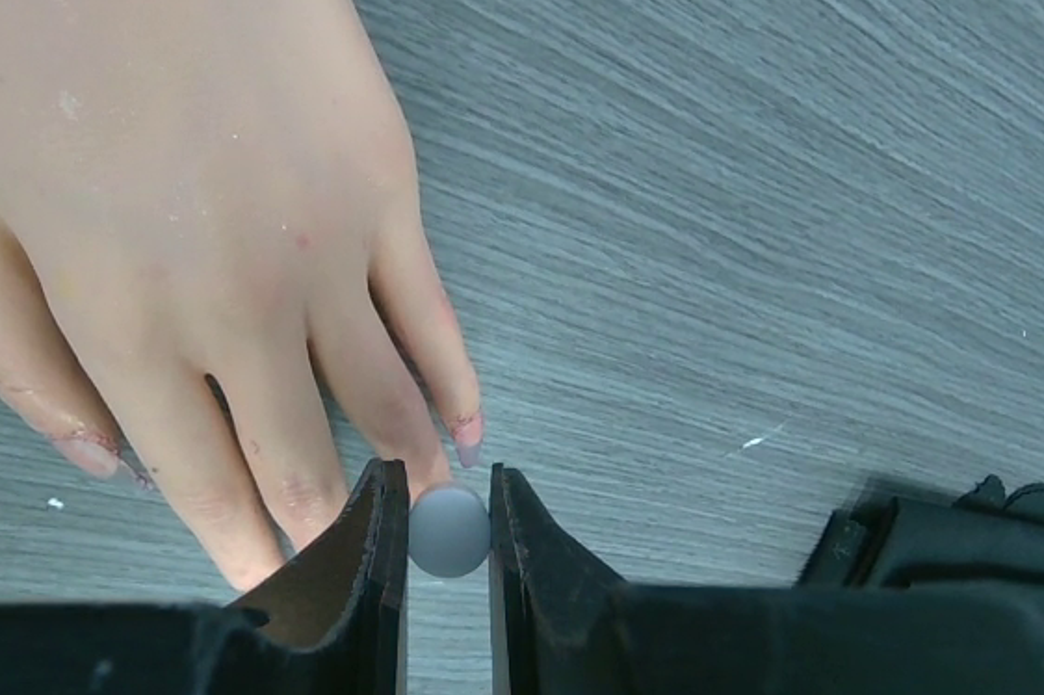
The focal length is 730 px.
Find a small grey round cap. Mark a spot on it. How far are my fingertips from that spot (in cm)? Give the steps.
Where the fingertips would meet: pixel (449, 480), depth ≈ 14.9 cm
Small grey round cap: pixel (448, 534), depth ≈ 12.9 cm
Forward = object depth - fingertip depth = 12.9 - 14.9 = -2.0 cm
Right of the fingertips ≈ 0.0 cm
Down from the fingertips ≈ 0.7 cm
Distance = √(forward² + right² + down²) = √((-2.0)² + 0.0² + 0.7²) = 2.1 cm
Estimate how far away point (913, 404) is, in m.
0.242
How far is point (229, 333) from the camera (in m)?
0.126
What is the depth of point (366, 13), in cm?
14.9
